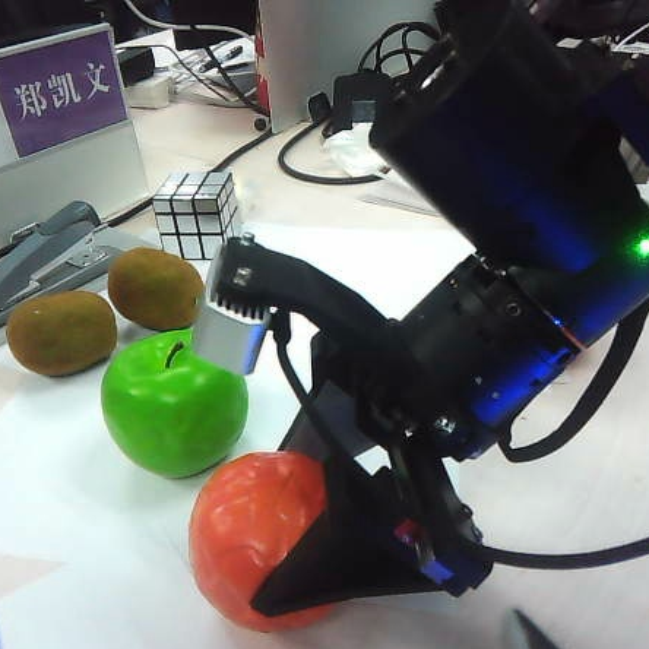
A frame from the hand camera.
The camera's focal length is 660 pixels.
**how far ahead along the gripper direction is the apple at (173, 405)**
For the fingertips to be even with the apple at (173, 405), the arm must advance 22.0 cm.

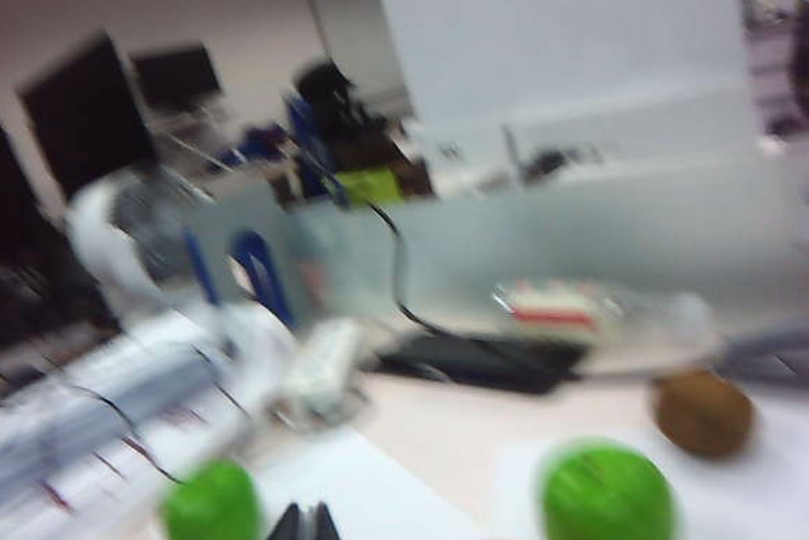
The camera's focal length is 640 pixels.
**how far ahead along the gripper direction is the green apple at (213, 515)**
For the fingertips to be even with the green apple at (213, 515), the arm must advance 25.2 cm.

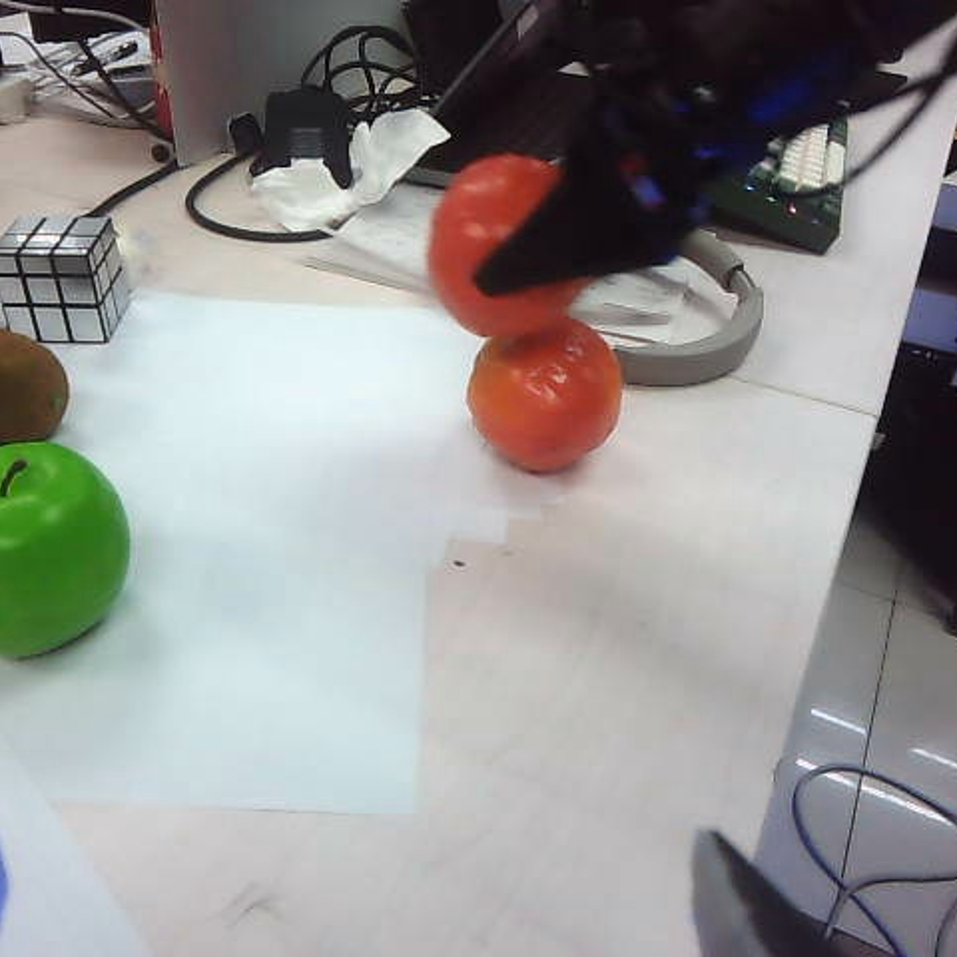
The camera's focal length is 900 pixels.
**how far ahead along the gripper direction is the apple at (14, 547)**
For the fingertips to be even with the apple at (14, 547), the arm must advance 20.4 cm.

